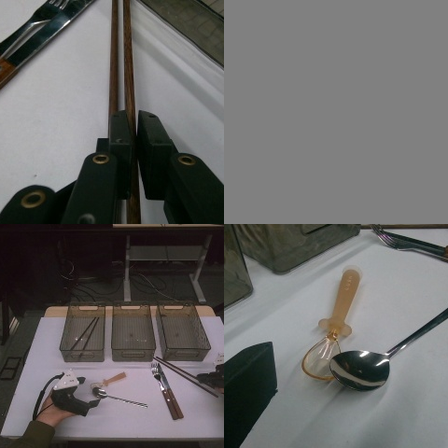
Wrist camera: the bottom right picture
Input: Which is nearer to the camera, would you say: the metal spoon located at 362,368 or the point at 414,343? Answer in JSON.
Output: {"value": "metal spoon located at 362,368"}
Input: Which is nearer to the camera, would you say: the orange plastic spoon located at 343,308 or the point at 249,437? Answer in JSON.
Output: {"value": "point at 249,437"}
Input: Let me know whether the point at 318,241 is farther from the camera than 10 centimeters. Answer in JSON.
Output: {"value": true}
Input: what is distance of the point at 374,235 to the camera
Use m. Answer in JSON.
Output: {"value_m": 0.290}
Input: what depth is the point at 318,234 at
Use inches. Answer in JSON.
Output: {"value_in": 8.9}
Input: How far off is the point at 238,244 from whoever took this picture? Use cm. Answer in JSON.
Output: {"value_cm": 16.3}
